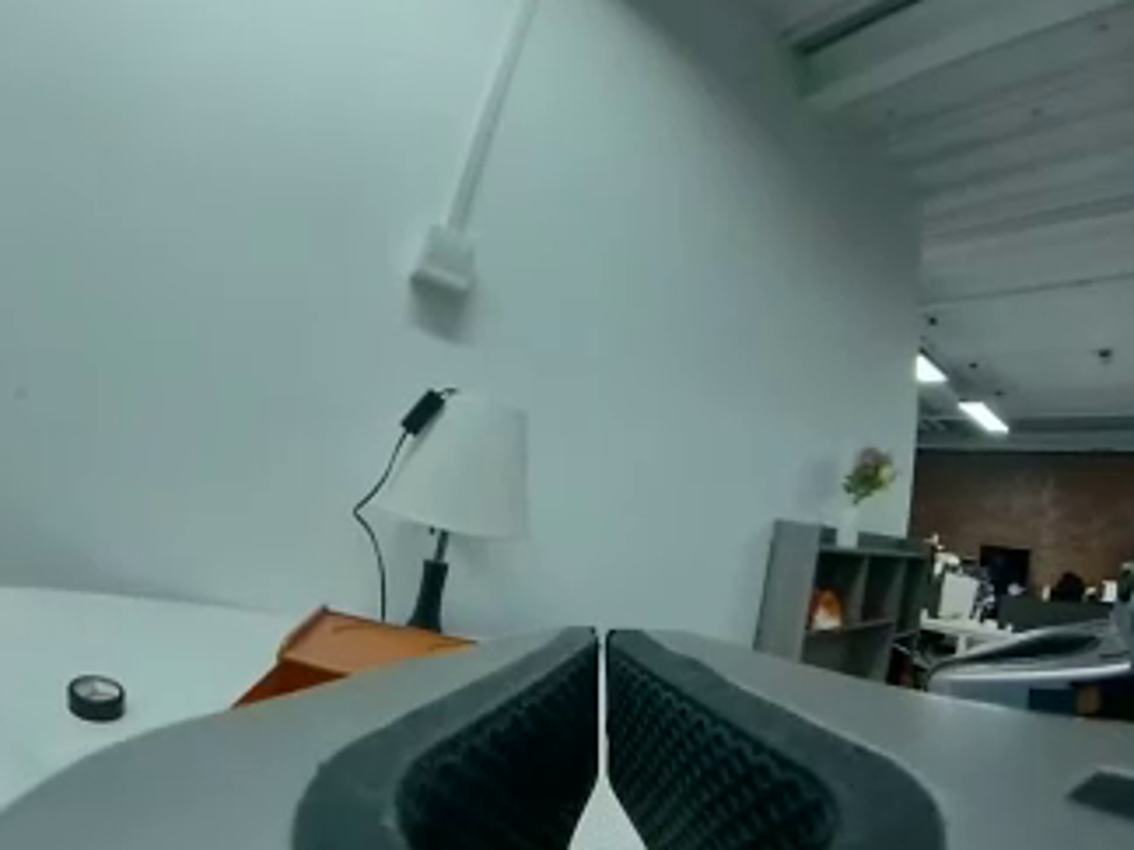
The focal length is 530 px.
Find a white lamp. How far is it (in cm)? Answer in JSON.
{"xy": [460, 480], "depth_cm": 62.8}
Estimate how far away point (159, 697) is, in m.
0.352
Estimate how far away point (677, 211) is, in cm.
118.2
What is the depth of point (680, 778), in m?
0.079
